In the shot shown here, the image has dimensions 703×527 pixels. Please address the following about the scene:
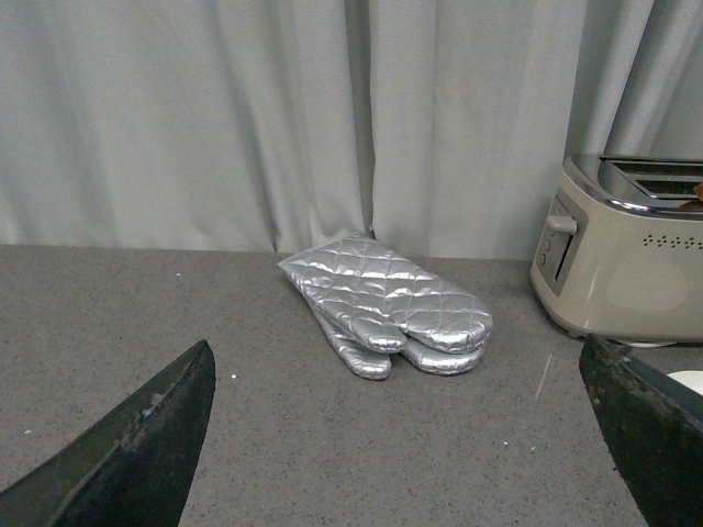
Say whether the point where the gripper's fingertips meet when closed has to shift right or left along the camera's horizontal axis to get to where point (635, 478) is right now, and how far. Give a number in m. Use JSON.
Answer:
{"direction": "right", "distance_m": 0.043}

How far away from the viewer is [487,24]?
507 mm

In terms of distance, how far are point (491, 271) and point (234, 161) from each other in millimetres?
407

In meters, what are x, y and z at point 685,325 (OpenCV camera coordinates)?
(0.378, 0.063, 0.490)

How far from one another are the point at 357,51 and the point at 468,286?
13.63 inches

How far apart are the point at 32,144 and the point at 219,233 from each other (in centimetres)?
27.5

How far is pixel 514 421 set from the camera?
42.7 cm

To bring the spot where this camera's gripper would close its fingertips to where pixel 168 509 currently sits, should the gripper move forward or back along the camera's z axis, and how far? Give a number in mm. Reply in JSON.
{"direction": "back", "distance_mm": 23}

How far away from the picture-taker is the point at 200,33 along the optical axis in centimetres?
51.6

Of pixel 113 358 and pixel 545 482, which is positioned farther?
pixel 113 358

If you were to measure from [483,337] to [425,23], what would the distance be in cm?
35.9

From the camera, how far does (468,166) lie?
608 millimetres

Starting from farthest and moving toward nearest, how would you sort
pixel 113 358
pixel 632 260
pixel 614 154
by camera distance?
pixel 614 154
pixel 113 358
pixel 632 260

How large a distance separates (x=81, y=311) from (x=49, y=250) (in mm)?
198

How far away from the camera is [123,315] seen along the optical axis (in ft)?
1.794

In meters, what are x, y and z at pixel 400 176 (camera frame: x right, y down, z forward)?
(0.067, -0.128, 0.600)

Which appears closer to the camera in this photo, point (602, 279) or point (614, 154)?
point (602, 279)

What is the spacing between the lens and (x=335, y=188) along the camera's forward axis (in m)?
0.621

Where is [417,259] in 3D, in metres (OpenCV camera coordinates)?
(0.105, -0.016, 0.689)

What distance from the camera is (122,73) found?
0.547 m

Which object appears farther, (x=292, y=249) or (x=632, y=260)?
(x=292, y=249)

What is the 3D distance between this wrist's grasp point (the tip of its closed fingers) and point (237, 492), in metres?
0.321

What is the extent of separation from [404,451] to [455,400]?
0.280ft

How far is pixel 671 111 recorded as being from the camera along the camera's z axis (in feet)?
1.932

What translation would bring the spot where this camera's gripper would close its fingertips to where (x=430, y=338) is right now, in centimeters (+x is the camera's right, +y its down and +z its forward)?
(7.4, 5.5, 36.8)

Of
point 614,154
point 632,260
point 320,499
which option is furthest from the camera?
point 614,154

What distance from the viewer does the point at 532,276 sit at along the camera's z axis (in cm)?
59.8
